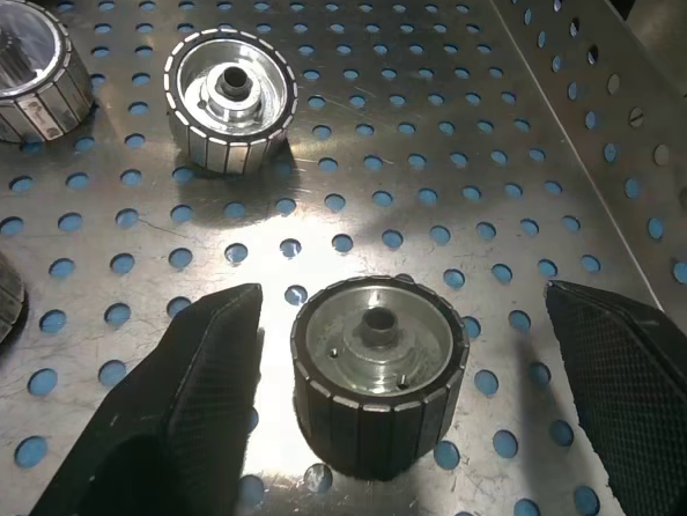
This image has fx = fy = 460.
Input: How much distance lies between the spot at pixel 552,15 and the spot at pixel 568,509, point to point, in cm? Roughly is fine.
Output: 17 cm
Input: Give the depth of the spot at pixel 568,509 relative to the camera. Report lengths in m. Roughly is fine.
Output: 0.10 m
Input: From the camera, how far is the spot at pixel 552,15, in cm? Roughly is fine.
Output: 17 cm
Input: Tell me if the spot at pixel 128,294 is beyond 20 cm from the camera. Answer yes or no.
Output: No
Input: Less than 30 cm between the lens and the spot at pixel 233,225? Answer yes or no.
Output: Yes
